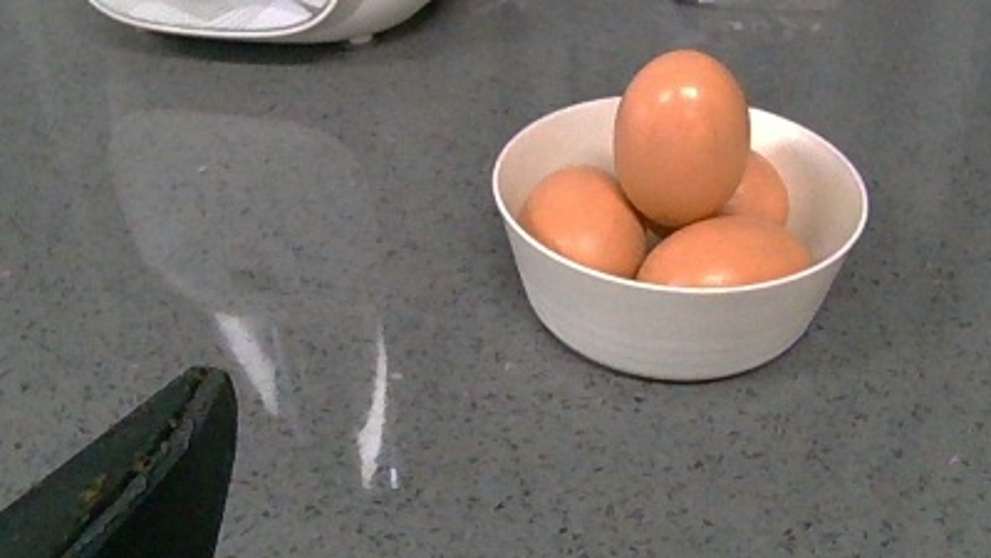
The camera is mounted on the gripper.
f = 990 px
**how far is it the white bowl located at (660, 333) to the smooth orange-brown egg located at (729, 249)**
About 3.3cm

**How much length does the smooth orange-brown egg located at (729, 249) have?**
About 4.8cm

